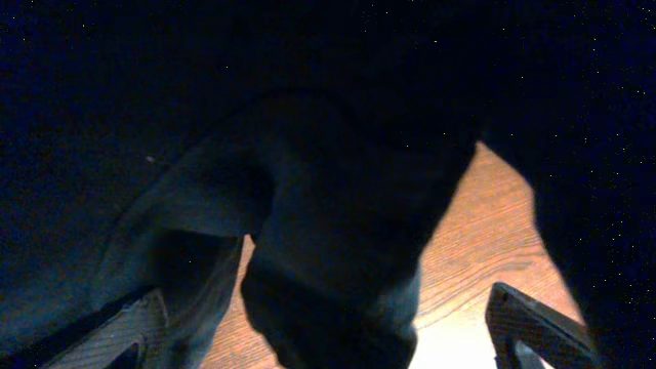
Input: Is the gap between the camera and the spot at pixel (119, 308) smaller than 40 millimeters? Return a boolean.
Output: False
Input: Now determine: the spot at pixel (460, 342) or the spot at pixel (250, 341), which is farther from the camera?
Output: The spot at pixel (460, 342).
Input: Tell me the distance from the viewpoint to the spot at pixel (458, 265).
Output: 350 millimeters.
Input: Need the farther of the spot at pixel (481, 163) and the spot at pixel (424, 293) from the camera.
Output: The spot at pixel (481, 163).
